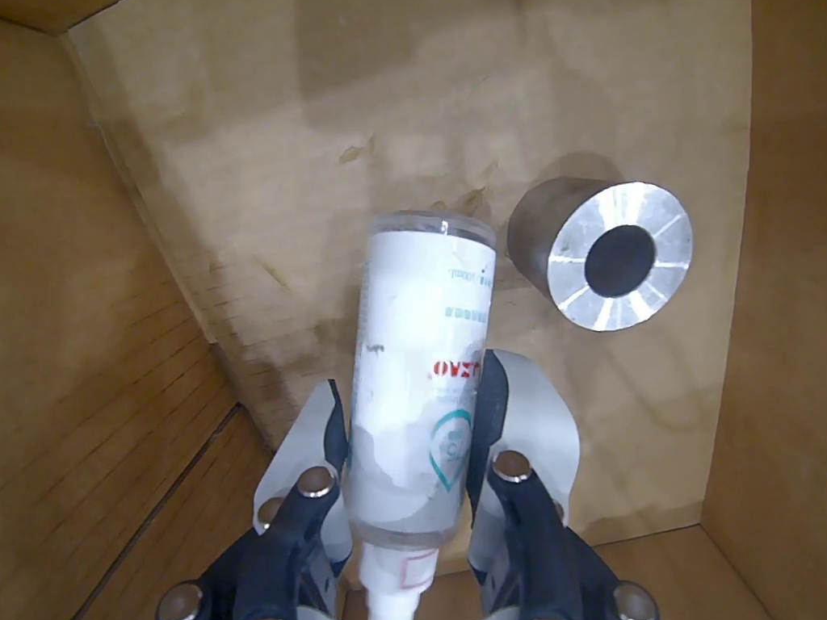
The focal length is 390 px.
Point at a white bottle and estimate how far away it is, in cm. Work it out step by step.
Location: (429, 268)
Opposite edges: (351, 418), (471, 432)
Apparent span = sqrt((471 - 351)^2 + (432 - 418)^2) = 121 px
Real span: about 3.2 cm
Depth = focal length * real span / apparent span = 390 * 3.2 / 121 = 10.3 cm
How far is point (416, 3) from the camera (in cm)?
13.2
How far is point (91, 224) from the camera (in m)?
0.139
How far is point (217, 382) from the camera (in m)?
0.188
